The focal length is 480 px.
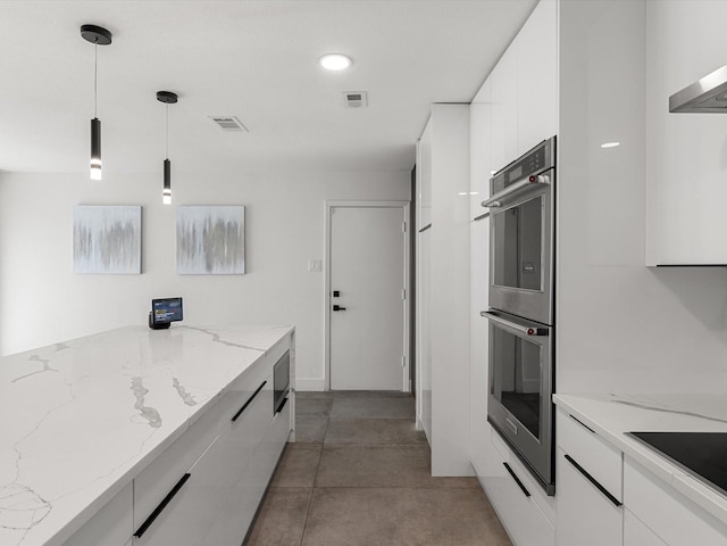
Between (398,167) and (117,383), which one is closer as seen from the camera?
(117,383)

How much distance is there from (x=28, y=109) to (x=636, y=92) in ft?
11.5

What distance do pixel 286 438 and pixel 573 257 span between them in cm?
254

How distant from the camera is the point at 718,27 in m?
1.31

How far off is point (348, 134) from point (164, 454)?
2.96m

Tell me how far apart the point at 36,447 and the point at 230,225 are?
415cm

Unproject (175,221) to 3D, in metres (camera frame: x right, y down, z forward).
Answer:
(-2.01, -0.55, 5.15)

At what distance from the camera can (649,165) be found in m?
1.63

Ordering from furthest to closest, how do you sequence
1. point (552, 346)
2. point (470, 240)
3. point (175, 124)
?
point (175, 124) > point (470, 240) > point (552, 346)

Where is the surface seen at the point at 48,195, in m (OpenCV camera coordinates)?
(-3.38, -0.84, 5.18)

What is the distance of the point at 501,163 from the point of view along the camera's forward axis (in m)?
2.30

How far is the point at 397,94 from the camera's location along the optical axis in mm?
2891

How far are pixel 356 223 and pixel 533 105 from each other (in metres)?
3.33

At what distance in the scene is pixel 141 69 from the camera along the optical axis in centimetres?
253

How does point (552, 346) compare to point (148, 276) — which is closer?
point (552, 346)

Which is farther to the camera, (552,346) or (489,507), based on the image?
(489,507)

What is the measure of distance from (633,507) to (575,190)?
973mm

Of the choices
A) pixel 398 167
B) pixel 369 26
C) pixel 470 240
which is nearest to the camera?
pixel 369 26

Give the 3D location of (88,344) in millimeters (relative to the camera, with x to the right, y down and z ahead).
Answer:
(-1501, 387, 2629)

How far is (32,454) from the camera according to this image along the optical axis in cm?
108

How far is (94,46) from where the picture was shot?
226cm

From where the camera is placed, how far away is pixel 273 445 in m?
2.86

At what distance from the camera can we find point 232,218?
511cm
